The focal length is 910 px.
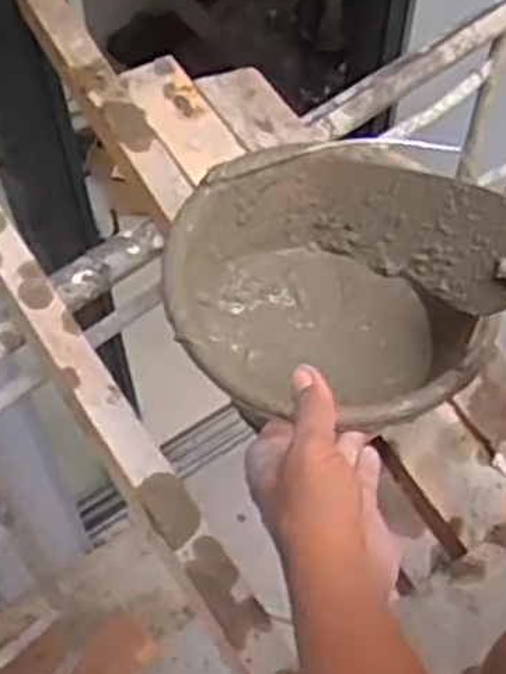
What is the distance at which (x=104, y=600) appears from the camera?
2.40m

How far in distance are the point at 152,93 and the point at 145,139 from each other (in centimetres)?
7.4

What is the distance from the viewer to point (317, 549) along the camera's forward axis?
1.510ft

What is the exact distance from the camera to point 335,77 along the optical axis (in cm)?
226.6

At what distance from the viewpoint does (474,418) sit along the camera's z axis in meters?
0.78

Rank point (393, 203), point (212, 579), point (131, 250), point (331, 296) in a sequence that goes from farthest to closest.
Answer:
1. point (131, 250)
2. point (331, 296)
3. point (212, 579)
4. point (393, 203)

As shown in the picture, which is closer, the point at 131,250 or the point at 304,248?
the point at 304,248

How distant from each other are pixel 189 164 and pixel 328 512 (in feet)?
1.73

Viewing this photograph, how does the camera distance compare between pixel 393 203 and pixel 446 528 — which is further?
pixel 446 528

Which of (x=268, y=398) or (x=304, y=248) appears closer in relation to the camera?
(x=268, y=398)

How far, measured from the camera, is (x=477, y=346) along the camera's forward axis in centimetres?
63.2

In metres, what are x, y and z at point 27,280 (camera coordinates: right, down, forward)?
(-0.205, -0.050, 0.844)

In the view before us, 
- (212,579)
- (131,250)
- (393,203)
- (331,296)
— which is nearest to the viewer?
(393,203)

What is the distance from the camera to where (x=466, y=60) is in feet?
3.82

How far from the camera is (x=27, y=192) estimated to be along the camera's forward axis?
1.54m

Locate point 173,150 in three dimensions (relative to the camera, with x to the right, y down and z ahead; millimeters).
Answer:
(-80, -189, 939)

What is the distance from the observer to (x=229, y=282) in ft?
2.47

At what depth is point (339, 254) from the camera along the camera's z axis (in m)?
0.79

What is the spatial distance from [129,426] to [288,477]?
11.57 inches

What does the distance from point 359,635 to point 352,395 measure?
293mm

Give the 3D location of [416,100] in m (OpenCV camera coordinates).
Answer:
(0.211, -0.303, 1.173)

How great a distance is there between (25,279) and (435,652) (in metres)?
0.48

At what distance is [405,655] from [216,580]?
11.47 inches
